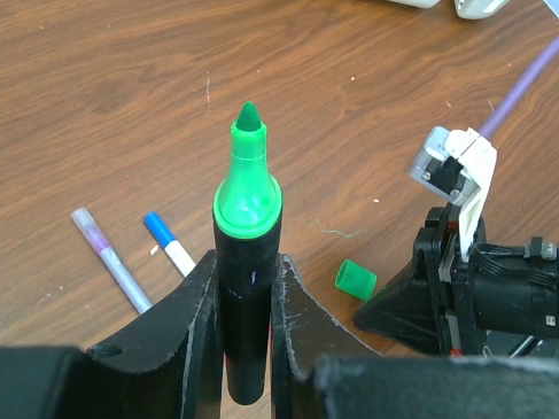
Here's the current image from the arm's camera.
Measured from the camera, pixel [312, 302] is 9.9 cm away.
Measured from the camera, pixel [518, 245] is 47.3 cm away.
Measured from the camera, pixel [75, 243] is 34.7 cm away.
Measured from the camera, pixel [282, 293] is 10.4 cm away.
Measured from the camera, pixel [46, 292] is 33.1 cm away.
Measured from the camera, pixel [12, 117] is 36.2 cm away.
